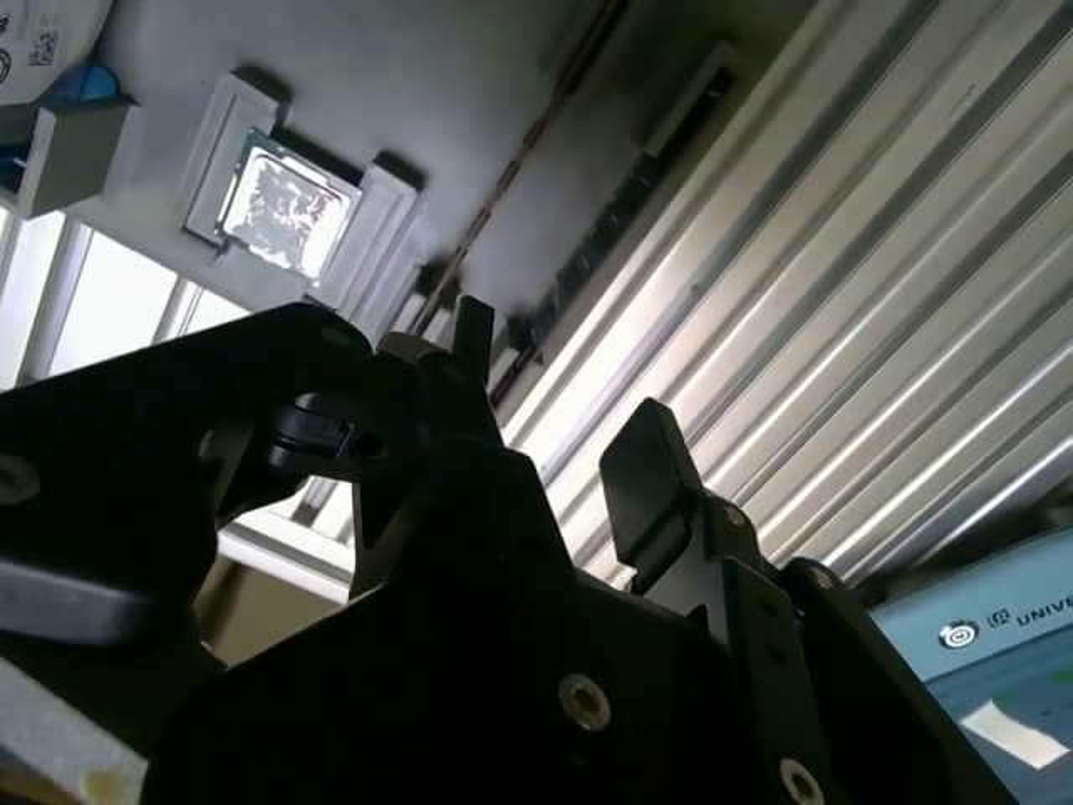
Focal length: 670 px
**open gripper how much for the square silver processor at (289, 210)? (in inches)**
1.4 inches.

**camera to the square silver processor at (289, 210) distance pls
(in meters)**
0.209 meters.

